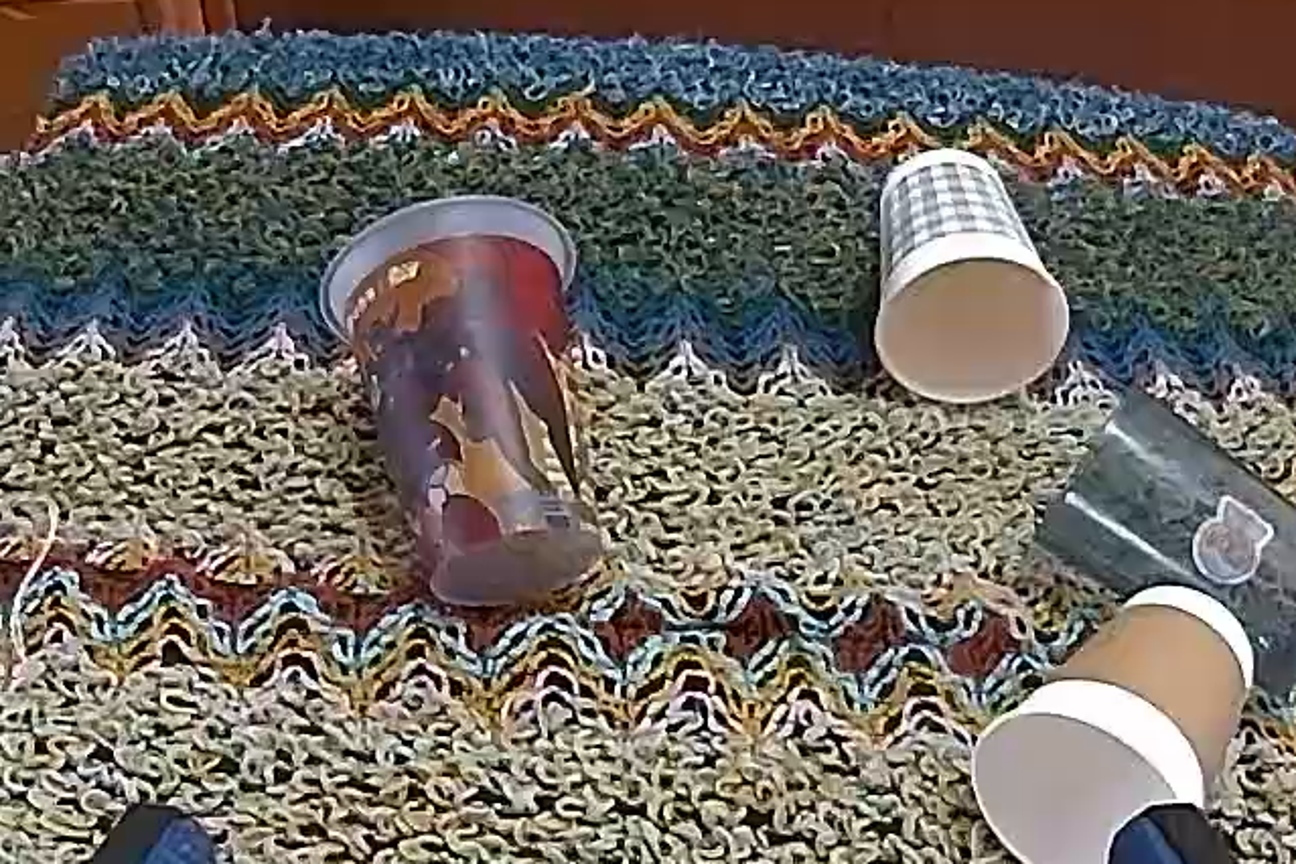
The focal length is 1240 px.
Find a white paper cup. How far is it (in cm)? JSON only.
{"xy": [976, 313], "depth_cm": 46.4}
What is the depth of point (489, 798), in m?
0.386
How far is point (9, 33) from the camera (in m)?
1.475
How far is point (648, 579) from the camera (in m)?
0.435
